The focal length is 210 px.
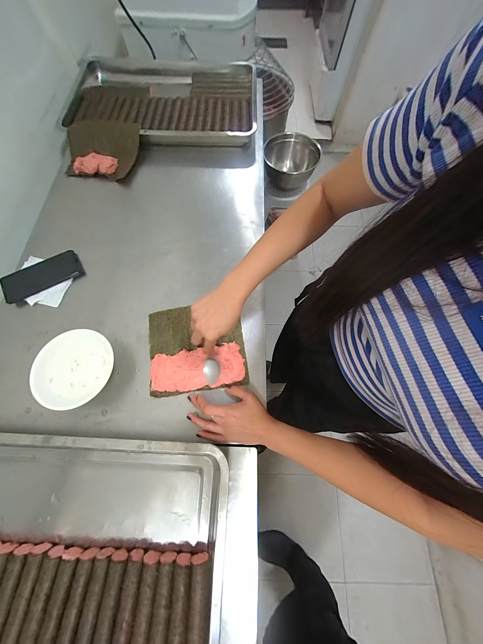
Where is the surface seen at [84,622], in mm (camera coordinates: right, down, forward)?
(-219, 419, 294)

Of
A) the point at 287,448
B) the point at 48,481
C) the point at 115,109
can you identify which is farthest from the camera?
the point at 115,109

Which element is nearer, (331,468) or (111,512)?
(331,468)

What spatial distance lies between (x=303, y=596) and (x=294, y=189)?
1519mm

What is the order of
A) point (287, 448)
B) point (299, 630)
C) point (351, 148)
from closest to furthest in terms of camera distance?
point (287, 448) → point (299, 630) → point (351, 148)

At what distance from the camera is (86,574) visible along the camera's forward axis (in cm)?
31.2

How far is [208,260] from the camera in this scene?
0.531 meters

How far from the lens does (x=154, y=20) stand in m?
0.748

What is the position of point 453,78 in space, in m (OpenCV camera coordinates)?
(0.144, -0.165, 0.143)

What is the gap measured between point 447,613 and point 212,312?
1693 mm

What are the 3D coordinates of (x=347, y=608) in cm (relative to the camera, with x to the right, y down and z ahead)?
(44.1, 119.6, 87.7)

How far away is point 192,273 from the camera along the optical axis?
52.0 centimetres

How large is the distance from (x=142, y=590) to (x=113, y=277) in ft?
1.829

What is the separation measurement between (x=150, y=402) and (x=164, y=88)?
109.5 cm

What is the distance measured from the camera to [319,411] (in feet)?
1.614

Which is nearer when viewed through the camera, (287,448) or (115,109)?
(287,448)

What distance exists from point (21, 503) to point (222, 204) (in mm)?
749

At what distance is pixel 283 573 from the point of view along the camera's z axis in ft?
2.987

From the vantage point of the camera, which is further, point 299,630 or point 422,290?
point 299,630

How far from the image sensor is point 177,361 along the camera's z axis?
432 millimetres

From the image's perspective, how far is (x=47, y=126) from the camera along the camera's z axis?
600 millimetres

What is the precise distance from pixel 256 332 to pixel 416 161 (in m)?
0.352

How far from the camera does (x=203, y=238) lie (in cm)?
55.2
